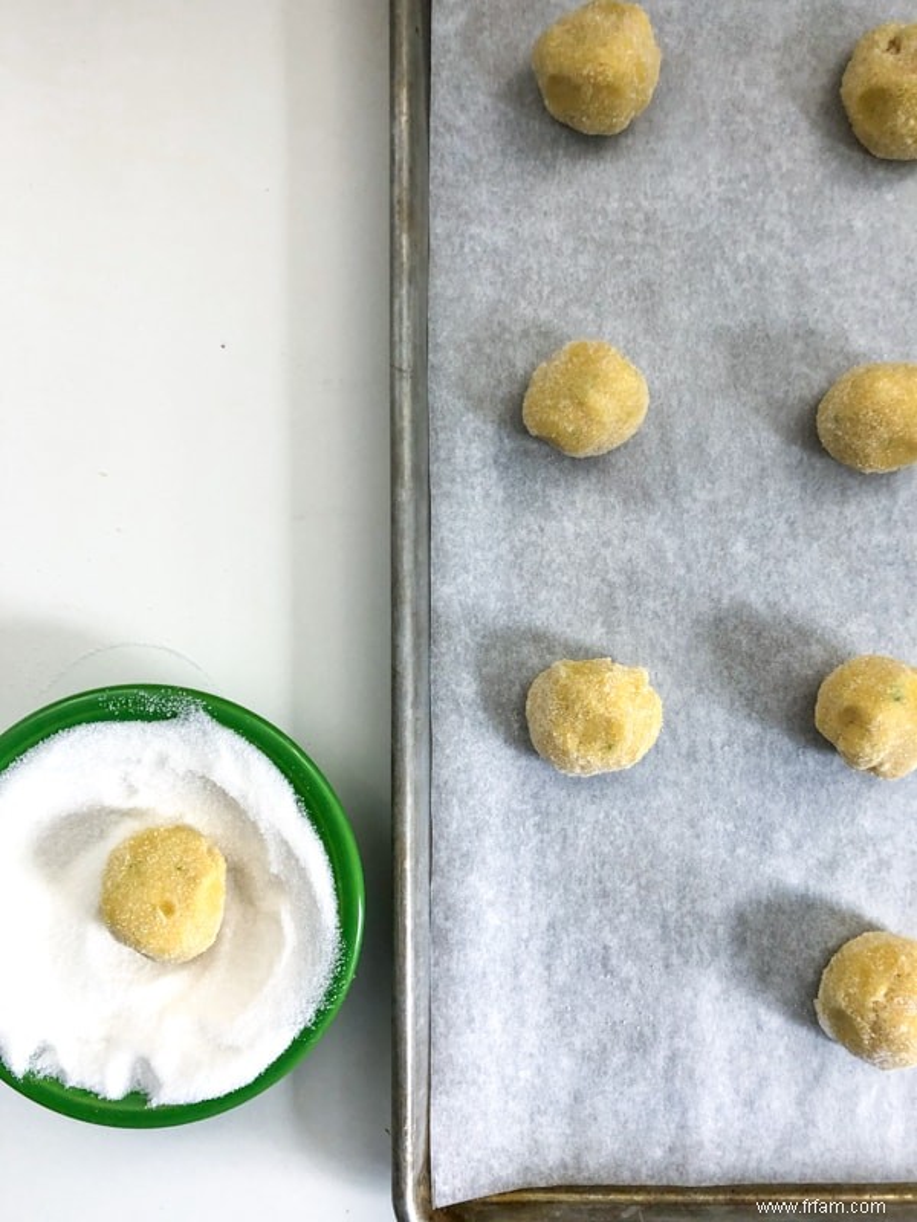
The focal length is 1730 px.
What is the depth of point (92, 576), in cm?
49.3
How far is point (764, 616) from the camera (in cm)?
47.6
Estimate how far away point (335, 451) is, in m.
0.490
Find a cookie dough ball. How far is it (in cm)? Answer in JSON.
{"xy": [165, 892], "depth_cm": 44.8}
